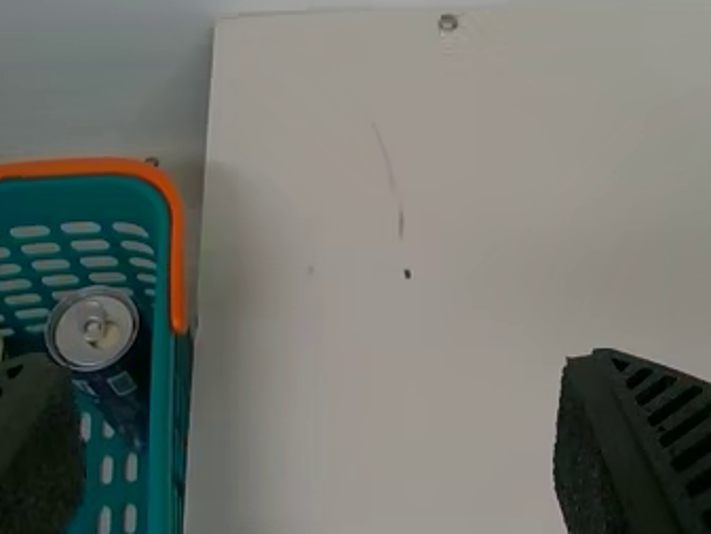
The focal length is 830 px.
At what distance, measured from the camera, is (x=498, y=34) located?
0.585 m

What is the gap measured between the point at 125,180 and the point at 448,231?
19.5cm

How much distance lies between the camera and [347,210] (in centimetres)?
52.2

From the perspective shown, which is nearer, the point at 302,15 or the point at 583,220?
the point at 583,220

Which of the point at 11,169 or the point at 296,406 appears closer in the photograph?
the point at 296,406

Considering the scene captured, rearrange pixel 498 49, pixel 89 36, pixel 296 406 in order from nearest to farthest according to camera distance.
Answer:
pixel 296 406 < pixel 498 49 < pixel 89 36

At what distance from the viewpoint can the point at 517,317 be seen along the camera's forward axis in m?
0.480

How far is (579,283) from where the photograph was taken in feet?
1.602

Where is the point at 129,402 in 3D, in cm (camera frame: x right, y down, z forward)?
(-13.8, 8.3, 50.5)

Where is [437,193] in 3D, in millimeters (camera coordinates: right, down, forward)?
(52, -46, 525)

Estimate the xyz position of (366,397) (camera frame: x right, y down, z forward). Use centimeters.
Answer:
(0.6, 7.4, 46.1)

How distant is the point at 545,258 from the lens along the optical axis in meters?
0.498

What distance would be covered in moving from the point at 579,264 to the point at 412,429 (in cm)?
14.5

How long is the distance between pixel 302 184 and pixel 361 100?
7.7cm

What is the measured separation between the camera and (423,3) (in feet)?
1.973

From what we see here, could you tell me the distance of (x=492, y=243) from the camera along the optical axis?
0.504m

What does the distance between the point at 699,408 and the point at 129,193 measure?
435 mm

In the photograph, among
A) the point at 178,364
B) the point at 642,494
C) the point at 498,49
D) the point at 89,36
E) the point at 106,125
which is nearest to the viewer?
the point at 642,494

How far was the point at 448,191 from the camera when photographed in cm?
52.5

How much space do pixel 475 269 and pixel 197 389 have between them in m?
0.179

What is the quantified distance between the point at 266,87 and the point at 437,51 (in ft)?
0.399

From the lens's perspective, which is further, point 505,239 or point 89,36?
point 89,36

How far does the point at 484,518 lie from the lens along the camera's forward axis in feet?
1.395
